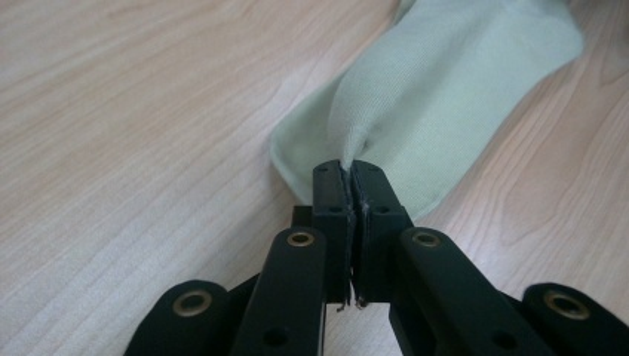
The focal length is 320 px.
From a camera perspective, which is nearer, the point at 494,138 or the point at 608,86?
the point at 494,138

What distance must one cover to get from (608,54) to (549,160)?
0.097 metres

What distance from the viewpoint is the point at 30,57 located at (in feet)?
0.518

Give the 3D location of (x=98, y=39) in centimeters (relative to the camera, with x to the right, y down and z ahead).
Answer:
(-11.2, -7.2, 16.6)

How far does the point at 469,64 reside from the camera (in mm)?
164

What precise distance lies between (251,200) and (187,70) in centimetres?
7.8

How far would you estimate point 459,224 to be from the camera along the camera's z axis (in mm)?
144

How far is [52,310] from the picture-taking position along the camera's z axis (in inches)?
4.59

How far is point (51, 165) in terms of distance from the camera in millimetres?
138

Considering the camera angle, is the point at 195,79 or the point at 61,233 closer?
the point at 61,233

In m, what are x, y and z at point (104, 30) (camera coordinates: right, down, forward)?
(-0.110, -0.078, 0.168)

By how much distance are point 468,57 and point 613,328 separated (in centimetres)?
14.5

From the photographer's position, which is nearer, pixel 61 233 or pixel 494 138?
pixel 61 233

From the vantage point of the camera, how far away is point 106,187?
13.6 centimetres

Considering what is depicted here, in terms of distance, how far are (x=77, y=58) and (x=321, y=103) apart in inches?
4.90

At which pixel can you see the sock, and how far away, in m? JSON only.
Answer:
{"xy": [436, 97], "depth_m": 0.152}

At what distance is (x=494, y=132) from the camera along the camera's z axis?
0.542 ft

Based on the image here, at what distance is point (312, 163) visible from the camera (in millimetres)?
137
